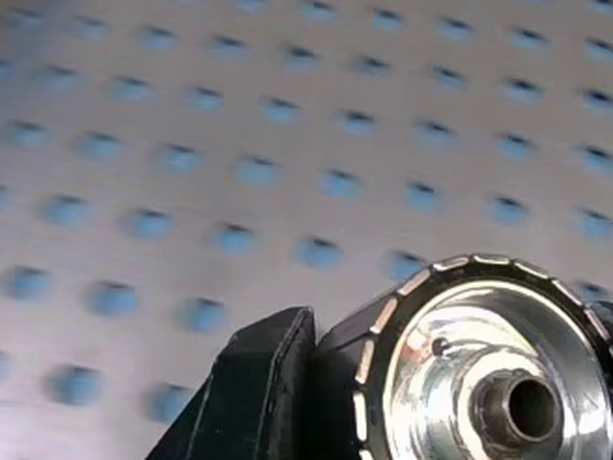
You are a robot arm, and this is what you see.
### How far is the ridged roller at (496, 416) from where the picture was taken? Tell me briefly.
The ridged roller at (496, 416) sits 80 mm from the camera.

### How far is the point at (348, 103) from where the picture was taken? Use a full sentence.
The camera is separated from the point at (348, 103) by 150 mm.

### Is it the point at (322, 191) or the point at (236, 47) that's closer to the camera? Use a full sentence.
In this photo, of the point at (322, 191) and the point at (236, 47), the one closer to the camera is the point at (322, 191).

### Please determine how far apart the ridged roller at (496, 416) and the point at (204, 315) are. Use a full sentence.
The 3D distance between the ridged roller at (496, 416) and the point at (204, 315) comes to 57 mm.

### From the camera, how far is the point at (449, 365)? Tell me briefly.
The depth of the point at (449, 365) is 85 mm.

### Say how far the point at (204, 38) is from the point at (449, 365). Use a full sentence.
Going straight from the point at (204, 38) to the point at (449, 365) covers 103 mm.

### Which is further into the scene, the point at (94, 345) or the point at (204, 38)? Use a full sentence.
Of the pair the point at (94, 345) and the point at (204, 38), the one farther out is the point at (204, 38).

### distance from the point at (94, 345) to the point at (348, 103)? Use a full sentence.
From the point at (94, 345) to the point at (348, 103) it is 68 mm.

